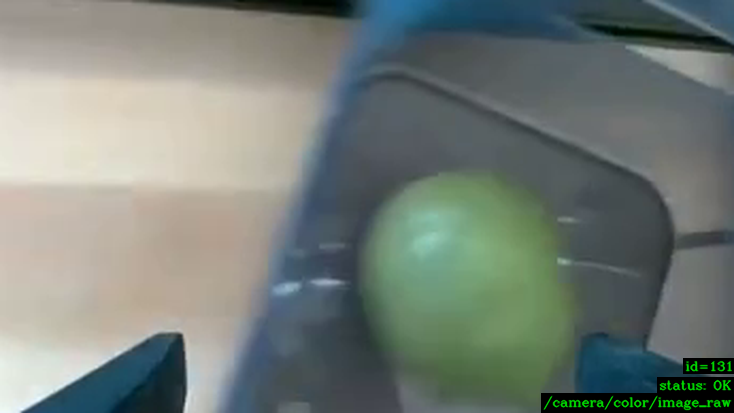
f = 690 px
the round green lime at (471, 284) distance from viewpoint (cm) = 17.2
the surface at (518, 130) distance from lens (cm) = 22.6
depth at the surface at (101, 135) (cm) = 19.4
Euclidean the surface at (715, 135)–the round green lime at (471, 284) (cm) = 12.6
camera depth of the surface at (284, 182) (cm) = 20.6
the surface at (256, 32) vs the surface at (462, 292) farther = surface at (256, 32)
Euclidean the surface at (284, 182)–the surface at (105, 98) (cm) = 5.5
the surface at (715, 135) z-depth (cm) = 24.5
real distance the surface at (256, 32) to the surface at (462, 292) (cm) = 10.0
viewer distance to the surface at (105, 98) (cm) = 19.6
